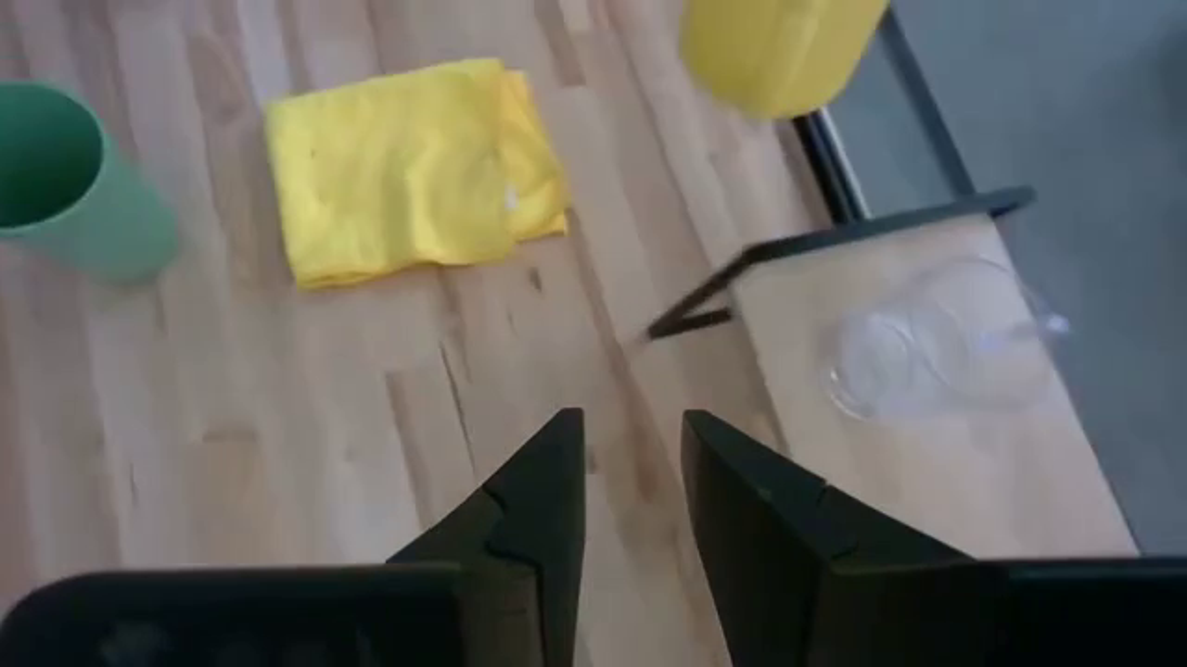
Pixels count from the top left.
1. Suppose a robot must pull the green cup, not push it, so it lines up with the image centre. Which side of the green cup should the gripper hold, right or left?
Right.
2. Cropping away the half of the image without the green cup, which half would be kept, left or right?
Left.
